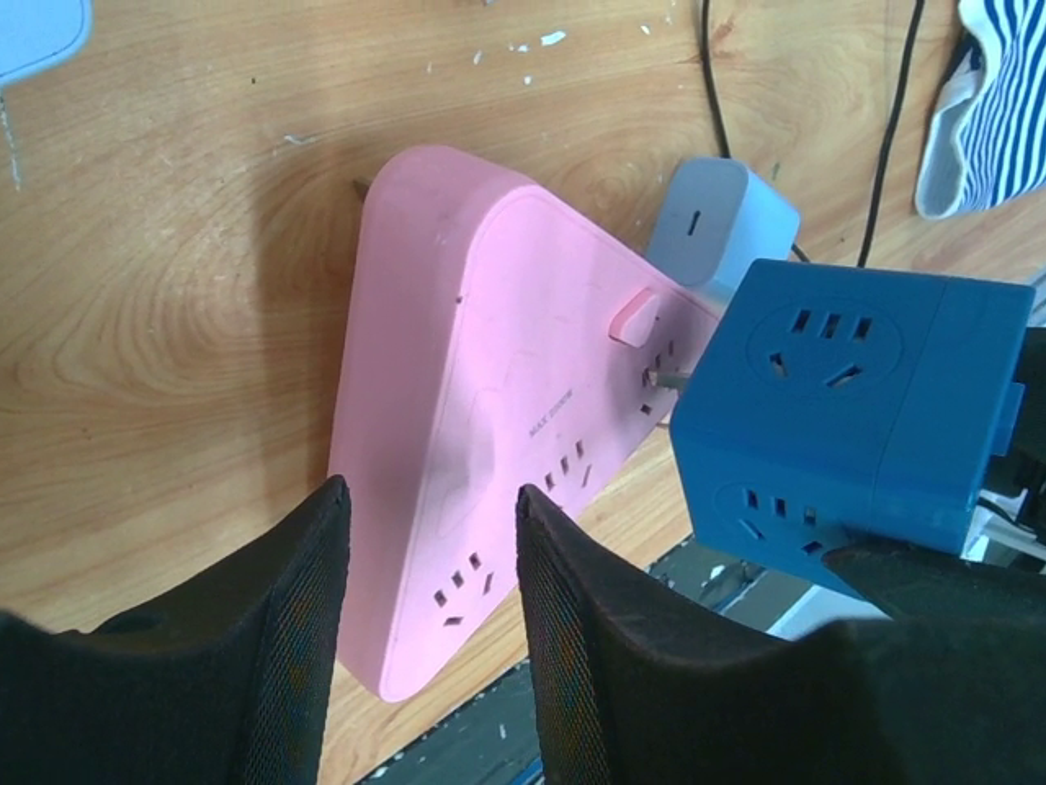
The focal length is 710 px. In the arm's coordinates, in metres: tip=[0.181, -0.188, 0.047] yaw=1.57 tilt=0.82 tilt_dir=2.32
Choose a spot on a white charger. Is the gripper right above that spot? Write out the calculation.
White charger: pixel (726, 224)
Where the gripper would land: (430, 487)
Gap right in the image ≈ 0.123 m
Gap up in the image ≈ 0.046 m
Image right, in the arm's axes = (cos(yaw), sin(yaw)) = (cos(1.57), sin(1.57)) = (0.001, 1.000)
Image up, in the arm's axes = (-sin(yaw), cos(yaw)) = (-1.000, 0.001)
Move = gap right × image right + gap up × image up = 0.123 × (0.001, 1.000) + 0.046 × (-1.000, 0.001) = (-0.046, 0.123) m
Goal = tip + move = (0.181, -0.188) + (-0.046, 0.123) = (0.135, -0.065) m
Length of the move = √((-0.046)² + 0.123²) = 0.131 m
Lined up (within 0.02 m)? 0.131 ≥ 0.02, so no
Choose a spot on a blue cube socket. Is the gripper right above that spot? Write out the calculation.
Blue cube socket: pixel (847, 412)
Where the gripper would land: (430, 487)
Gap right in the image ≈ 0.069 m
Gap up in the image ≈ 0.017 m
Image right, in the arm's axes = (cos(yaw), sin(yaw)) = (cos(1.57), sin(1.57)) = (0.001, 1.000)
Image up, in the arm's axes = (-sin(yaw), cos(yaw)) = (-1.000, 0.001)
Move = gap right × image right + gap up × image up = 0.069 × (0.001, 1.000) + 0.017 × (-1.000, 0.001) = (-0.017, 0.069) m
Goal = tip + move = (0.181, -0.188) + (-0.017, 0.069) = (0.164, -0.119) m
Length of the move = √((-0.017)² + 0.069²) = 0.071 m
Lined up (within 0.02 m)? 0.071 ≥ 0.02, so no
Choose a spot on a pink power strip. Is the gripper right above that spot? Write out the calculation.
Pink power strip: pixel (515, 318)
Where the gripper would land: (430, 487)
Gap right in the image ≈ 0.013 m
Gap up in the image ≈ 0.036 m
Image right, in the arm's axes = (cos(yaw), sin(yaw)) = (cos(1.57), sin(1.57)) = (0.001, 1.000)
Image up, in the arm's axes = (-sin(yaw), cos(yaw)) = (-1.000, 0.001)
Move = gap right × image right + gap up × image up = 0.013 × (0.001, 1.000) + 0.036 × (-1.000, 0.001) = (-0.036, 0.013) m
Goal = tip + move = (0.181, -0.188) + (-0.036, 0.013) = (0.145, -0.175) m
Length of the move = √((-0.036)² + 0.013²) = 0.038 m
Lined up (within 0.02 m)? 0.038 ≥ 0.02, so no
